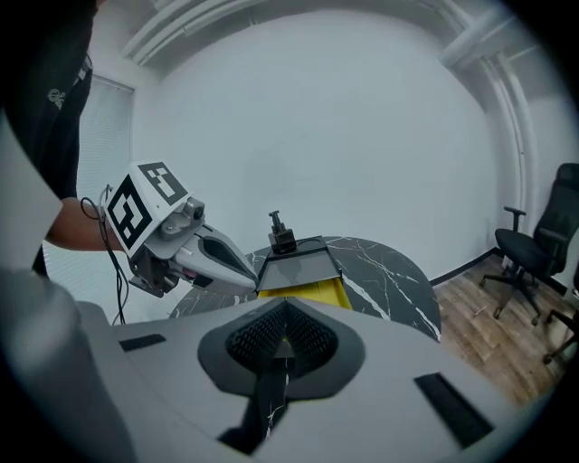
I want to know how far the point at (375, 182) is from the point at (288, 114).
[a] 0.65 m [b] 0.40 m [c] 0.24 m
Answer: [a]
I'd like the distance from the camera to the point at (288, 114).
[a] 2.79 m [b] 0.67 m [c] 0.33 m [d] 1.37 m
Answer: [b]
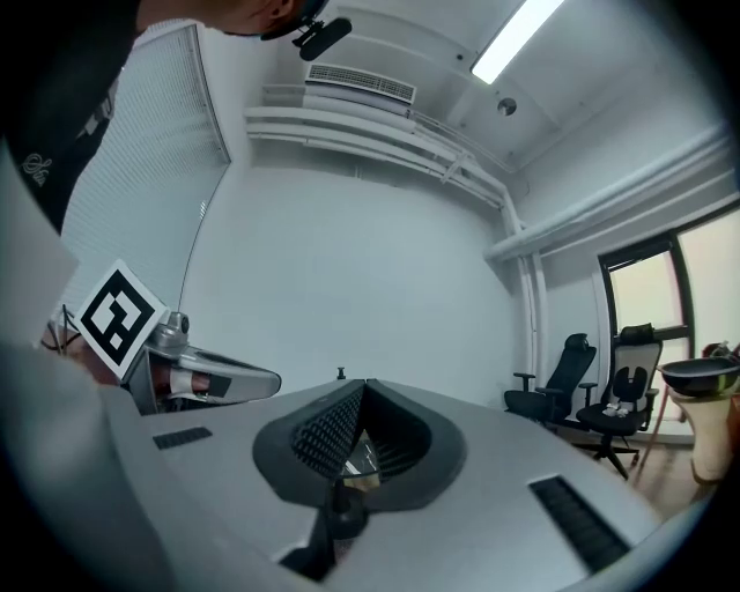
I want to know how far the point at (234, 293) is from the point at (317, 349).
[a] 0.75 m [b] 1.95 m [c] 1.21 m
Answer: [a]
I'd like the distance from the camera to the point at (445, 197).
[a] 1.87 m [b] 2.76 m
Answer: [a]
